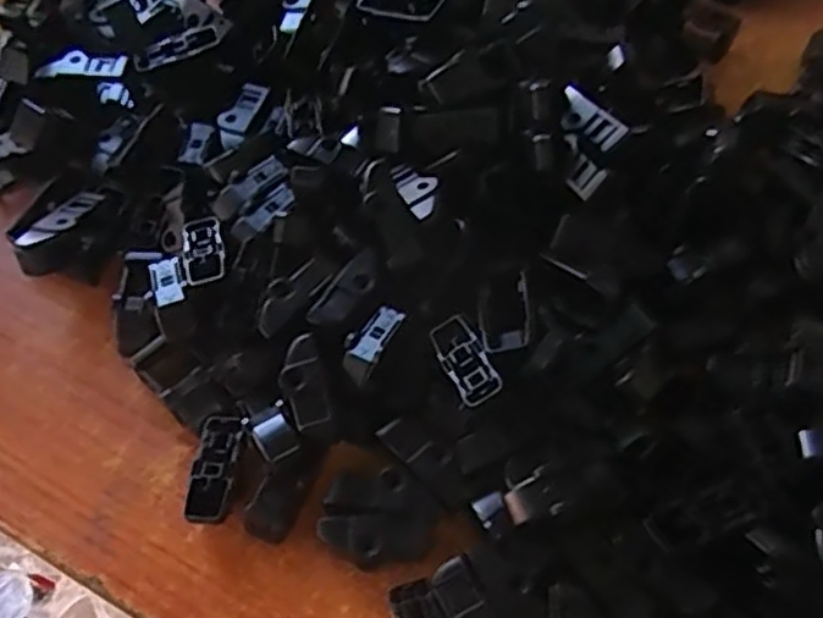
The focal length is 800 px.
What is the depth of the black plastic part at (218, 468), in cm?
34.0
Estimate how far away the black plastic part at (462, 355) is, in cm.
34.3
